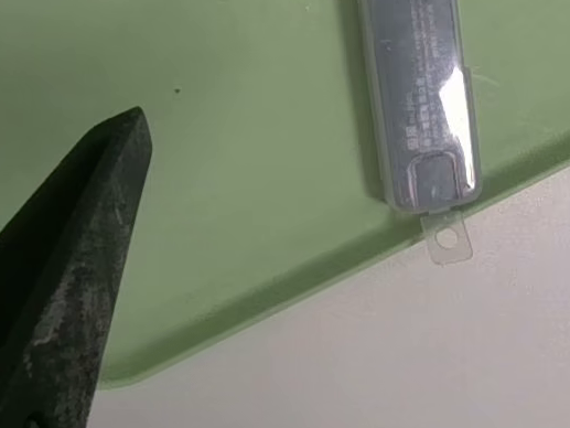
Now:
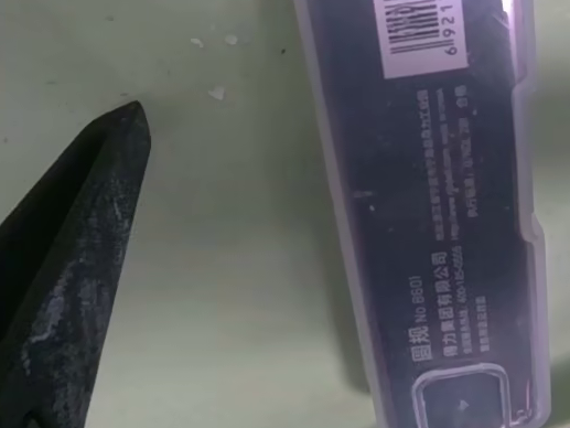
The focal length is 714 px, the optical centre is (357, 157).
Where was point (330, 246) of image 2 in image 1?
[359, 96]
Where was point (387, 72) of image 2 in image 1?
out of view
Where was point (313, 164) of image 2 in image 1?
[352, 47]
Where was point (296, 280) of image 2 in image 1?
[340, 118]
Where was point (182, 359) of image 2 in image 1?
[273, 172]
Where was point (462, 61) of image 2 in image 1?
out of view
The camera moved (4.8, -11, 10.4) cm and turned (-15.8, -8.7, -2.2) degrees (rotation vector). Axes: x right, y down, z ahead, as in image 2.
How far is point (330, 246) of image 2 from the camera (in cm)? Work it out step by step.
Same point in image 1: (359, 96)
Lens distortion: small
With the camera's turn undone = (359, 96) rotated by (15.8, 8.7, 2.2) degrees = (479, -113)
Shift in y = -113 - 246 = -359 px
Pixels from centre = -113 - 157 = -270 px
Depth = (focal length * move down - pixels from centre * move ahead) / shift = (714 * (-11) - (-270) * 10.4) / (-359) = (-7854 - (-2808)) / (-359) = -5046 / (-359) = 14.1 cm
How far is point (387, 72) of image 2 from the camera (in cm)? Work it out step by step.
Same point in image 1: out of view, so can't triangulate
Estimated depth ≈ 11.1 cm
